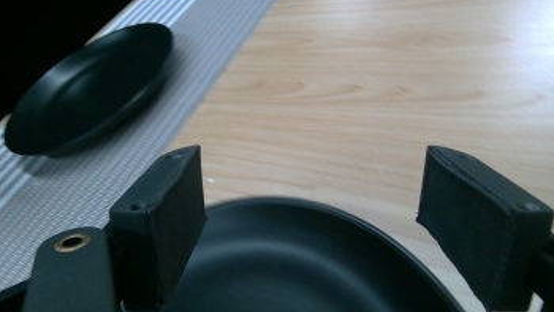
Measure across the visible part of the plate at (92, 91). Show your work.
True size ≈ 20.2 cm
Edge pixels: (9, 147), (172, 38)
Apparent size = √((172 - 9)² + (147 - 38)²) = 196 px
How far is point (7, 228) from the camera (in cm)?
30.5
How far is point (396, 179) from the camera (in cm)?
20.8
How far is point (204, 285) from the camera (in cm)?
18.2
